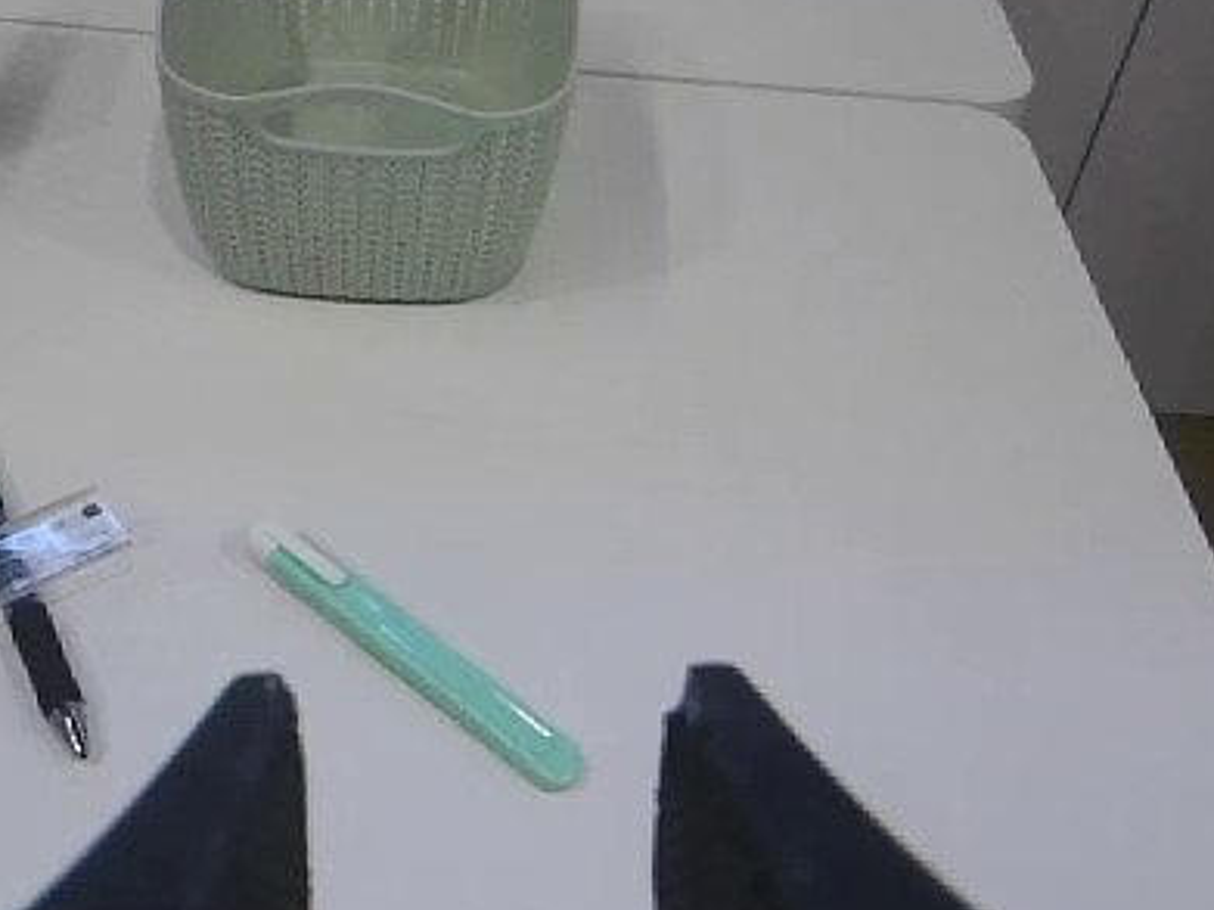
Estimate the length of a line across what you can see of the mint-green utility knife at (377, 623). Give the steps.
Actual size ≈ 12.7 cm
Opposite edges: (258, 528), (576, 781)
Apparent size = √((576 - 258)² + (781 - 528)²) = 406 px
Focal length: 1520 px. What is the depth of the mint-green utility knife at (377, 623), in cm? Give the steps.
Distance = focal length · actual size / apparent size = 1520 · 12.7 / 406 = 47.5 cm
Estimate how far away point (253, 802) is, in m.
0.09
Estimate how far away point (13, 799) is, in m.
0.41
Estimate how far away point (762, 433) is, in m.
0.54
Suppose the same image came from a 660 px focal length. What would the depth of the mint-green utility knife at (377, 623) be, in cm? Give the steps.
Distance = focal length · actual size / apparent size = 660 · 12.7 / 406 = 20.6 cm
